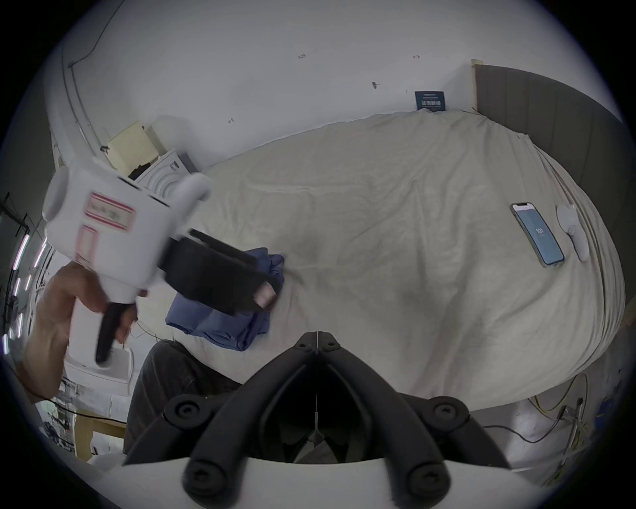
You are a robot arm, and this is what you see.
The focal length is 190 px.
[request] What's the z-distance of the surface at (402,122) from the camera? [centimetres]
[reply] around 60.4 cm
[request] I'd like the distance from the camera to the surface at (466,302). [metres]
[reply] around 0.186 m
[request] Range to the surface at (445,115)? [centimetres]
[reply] around 57.3 cm
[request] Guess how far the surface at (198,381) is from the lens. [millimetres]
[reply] around 267 mm
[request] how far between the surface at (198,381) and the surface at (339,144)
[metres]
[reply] around 0.786 m
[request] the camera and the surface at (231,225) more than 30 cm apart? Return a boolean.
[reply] true
